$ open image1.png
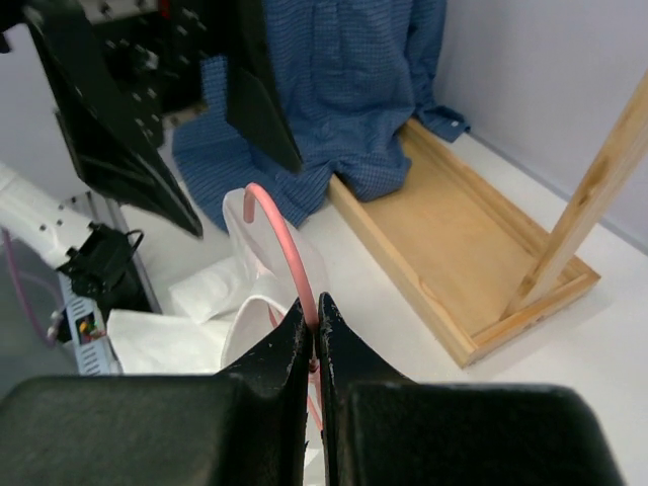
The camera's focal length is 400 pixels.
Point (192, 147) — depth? Maybe 69.4 centimetres.
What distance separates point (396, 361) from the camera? Roughly 54.8 centimetres.
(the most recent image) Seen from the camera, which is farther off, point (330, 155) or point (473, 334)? The farther one is point (330, 155).
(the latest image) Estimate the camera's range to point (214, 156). Point (214, 156) sits about 72.6 centimetres away.
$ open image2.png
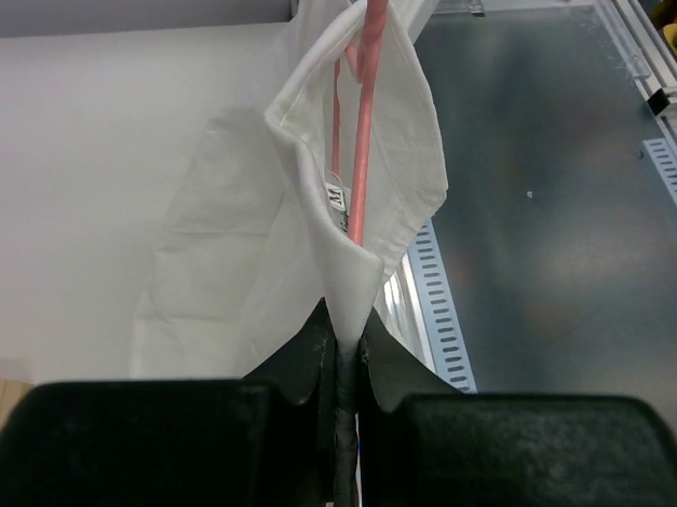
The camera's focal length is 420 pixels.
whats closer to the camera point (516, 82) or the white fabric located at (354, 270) The white fabric located at (354, 270) is the nearer one.
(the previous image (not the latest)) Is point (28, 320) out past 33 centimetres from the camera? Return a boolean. True
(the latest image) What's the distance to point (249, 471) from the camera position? 3.1 centimetres from the camera.
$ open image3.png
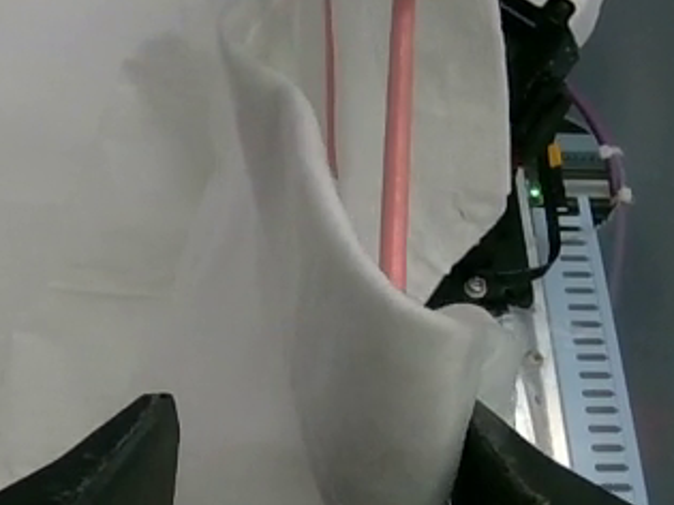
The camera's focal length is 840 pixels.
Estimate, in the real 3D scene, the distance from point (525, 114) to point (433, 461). Close to 31.4 centimetres.
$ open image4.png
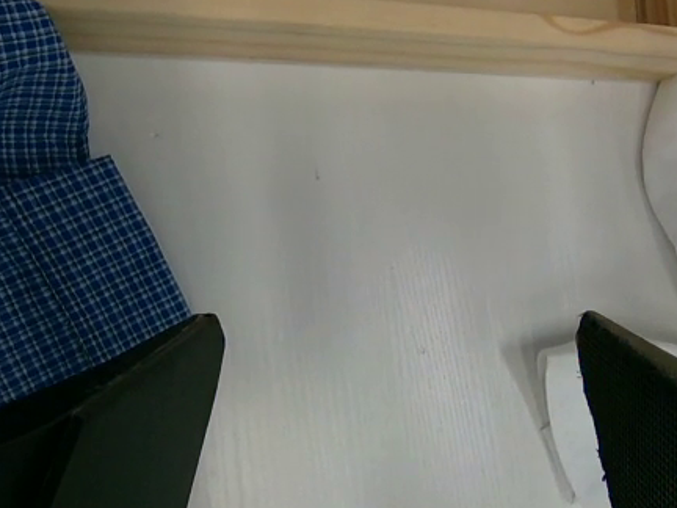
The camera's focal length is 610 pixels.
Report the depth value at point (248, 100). I'd estimate 33.8 centimetres.
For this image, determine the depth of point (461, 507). I'd say 35.0 centimetres.
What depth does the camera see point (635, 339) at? Somewhere near 12.0 centimetres.
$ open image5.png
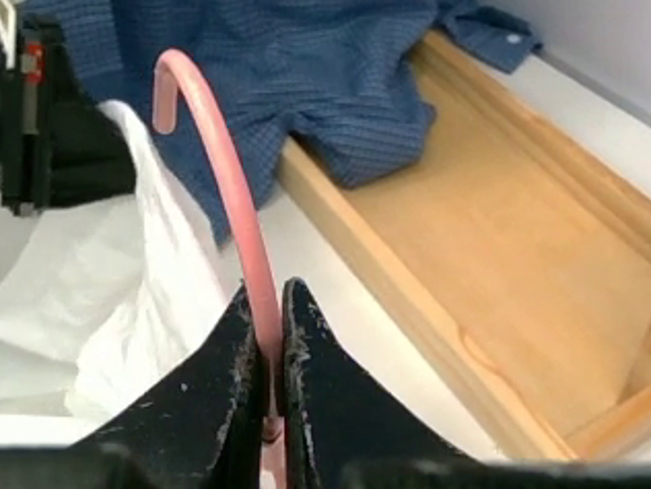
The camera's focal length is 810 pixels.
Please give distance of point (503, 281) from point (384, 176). Somewhere around 16.4 centimetres.
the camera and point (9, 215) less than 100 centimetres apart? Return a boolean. True
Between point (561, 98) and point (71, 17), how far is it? That's roughly 52.4 centimetres.
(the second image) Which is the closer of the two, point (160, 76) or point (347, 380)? Looks like point (347, 380).
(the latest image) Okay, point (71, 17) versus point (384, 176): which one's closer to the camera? It's point (71, 17).
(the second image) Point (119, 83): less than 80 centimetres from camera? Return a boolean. True
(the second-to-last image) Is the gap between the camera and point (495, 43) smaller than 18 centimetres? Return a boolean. False
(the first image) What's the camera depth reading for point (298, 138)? Roughly 77.4 centimetres from the viewpoint.
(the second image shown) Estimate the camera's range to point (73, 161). Looks like 53.2 centimetres.
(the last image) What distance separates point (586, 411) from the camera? 62.3 centimetres.
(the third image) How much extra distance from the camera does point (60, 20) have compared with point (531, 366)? Point (60, 20) is 9.4 centimetres farther back.
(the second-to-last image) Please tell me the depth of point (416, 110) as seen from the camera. About 36.2 centimetres from the camera.
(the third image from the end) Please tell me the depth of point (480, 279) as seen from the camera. I'd estimate 49.0 centimetres.
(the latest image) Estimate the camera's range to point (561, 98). Point (561, 98) sits about 88.7 centimetres away.
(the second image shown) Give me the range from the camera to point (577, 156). Its depth is about 58.1 centimetres.
